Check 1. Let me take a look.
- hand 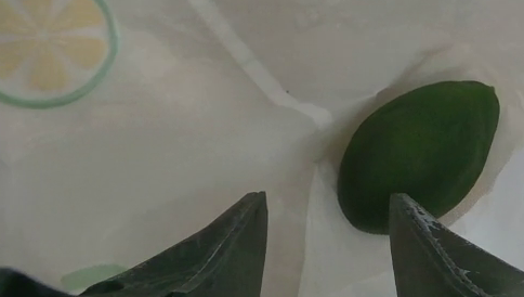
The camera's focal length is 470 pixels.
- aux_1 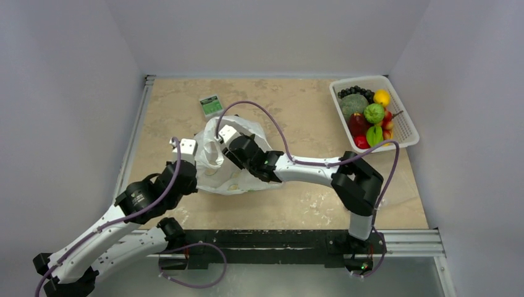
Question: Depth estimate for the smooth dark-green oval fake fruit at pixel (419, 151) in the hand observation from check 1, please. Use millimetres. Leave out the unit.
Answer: 202

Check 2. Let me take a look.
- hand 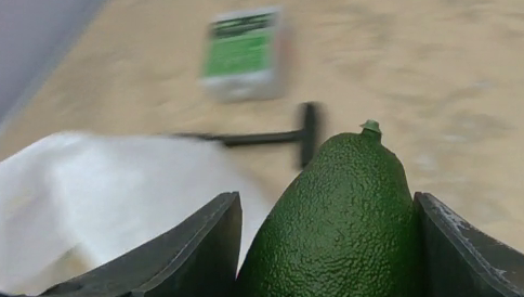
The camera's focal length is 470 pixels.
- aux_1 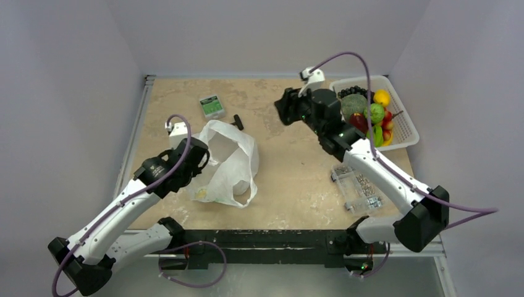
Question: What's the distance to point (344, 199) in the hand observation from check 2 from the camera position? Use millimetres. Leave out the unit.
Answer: 121

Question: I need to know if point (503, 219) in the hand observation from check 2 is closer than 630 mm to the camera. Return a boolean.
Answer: True

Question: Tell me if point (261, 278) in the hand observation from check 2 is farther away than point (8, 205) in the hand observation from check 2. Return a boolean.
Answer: False

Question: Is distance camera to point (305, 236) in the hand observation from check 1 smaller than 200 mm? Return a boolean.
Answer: False

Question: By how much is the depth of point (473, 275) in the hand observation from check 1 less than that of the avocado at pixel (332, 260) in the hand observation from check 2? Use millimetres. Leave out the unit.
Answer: 33

